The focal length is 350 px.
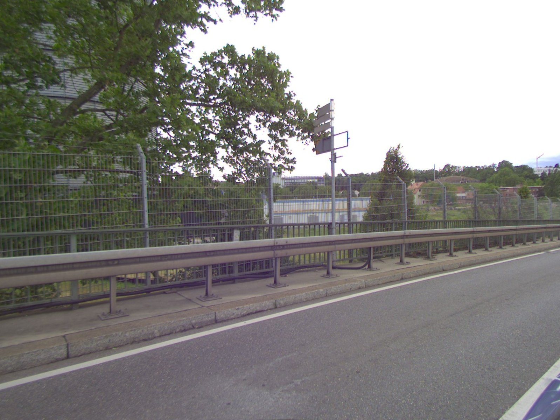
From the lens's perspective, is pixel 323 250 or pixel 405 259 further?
pixel 405 259

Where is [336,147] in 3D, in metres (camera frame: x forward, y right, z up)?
(7.71, 1.26, 1.33)

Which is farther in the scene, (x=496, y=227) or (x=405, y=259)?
(x=496, y=227)

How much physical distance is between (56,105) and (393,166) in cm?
1144

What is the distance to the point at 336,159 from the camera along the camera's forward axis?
770 centimetres

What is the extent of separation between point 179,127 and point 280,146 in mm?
3632

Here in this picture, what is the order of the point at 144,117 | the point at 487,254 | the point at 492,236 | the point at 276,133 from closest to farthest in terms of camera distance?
the point at 144,117 < the point at 487,254 < the point at 276,133 < the point at 492,236

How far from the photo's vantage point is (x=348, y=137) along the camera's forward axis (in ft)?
23.7

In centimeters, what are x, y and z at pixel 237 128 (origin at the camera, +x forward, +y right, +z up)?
(1006, -122, 228)

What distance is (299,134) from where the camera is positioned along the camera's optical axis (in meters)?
10.6

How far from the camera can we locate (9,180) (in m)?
4.85

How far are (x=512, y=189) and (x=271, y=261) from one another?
1337 centimetres

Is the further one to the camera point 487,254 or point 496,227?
point 496,227

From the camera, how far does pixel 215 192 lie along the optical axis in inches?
370

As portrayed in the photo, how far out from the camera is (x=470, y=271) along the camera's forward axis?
27.3ft

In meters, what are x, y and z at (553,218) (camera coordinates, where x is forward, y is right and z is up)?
(18.74, 15.02, -0.48)

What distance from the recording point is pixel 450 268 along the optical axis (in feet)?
28.1

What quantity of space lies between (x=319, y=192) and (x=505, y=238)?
10.7 meters

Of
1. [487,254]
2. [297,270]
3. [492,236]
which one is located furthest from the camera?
[297,270]

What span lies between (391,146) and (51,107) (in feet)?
37.8

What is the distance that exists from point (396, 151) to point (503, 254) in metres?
5.36

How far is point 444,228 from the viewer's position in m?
11.4

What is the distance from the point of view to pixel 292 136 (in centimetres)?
1082
